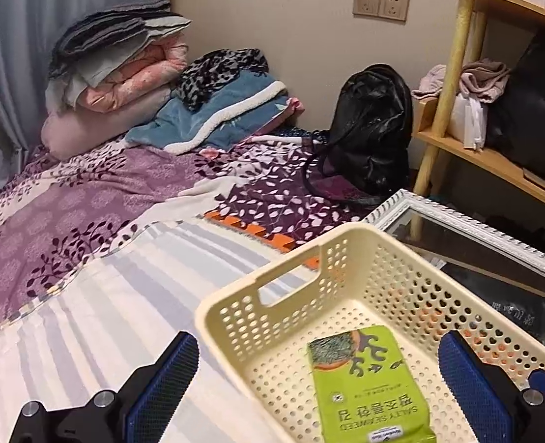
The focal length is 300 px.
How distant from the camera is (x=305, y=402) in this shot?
0.246m

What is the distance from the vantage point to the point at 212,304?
223mm

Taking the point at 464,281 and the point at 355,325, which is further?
the point at 464,281

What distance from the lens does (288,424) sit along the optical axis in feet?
0.752

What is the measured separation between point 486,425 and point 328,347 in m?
0.209

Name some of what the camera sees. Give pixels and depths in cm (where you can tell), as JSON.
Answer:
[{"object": "black backpack", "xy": [373, 124], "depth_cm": 65.1}, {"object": "wooden shelf", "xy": [539, 184], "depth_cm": 37.8}, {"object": "white-framed mirror", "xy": [490, 263]}, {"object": "cream perforated basket", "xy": [269, 312], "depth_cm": 26.6}, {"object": "green seaweed packet", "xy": [368, 400], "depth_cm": 19.7}]

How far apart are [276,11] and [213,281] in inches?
38.92

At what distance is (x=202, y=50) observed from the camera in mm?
1235

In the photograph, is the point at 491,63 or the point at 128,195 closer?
the point at 491,63

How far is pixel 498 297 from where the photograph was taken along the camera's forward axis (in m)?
0.339

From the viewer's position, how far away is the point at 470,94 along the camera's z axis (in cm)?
43.1

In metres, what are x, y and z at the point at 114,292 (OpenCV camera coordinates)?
(-0.237, 0.097, 0.396)

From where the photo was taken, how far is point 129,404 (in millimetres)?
66

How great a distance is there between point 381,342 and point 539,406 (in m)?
0.216

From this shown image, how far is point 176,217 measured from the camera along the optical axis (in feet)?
2.115

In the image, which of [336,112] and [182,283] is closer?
[182,283]

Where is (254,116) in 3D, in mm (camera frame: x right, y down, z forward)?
(-67, -356, 989)

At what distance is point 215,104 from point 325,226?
62.4 cm
